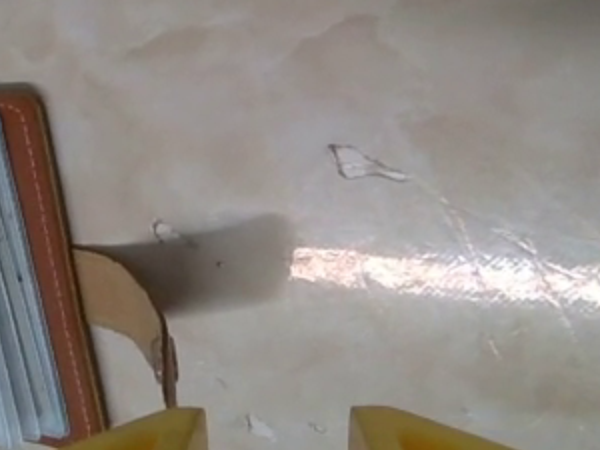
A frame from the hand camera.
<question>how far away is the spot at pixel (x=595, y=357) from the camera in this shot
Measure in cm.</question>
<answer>16.3 centimetres</answer>
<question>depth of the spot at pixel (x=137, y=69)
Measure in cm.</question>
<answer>17.4 centimetres</answer>
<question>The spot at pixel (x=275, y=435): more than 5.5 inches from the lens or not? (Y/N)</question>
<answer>Y</answer>
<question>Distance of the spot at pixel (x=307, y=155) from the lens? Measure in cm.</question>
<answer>16.7 centimetres</answer>
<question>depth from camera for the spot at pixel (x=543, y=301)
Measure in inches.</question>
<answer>6.4 inches</answer>
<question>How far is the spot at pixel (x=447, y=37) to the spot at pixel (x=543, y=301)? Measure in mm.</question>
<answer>57 millimetres</answer>
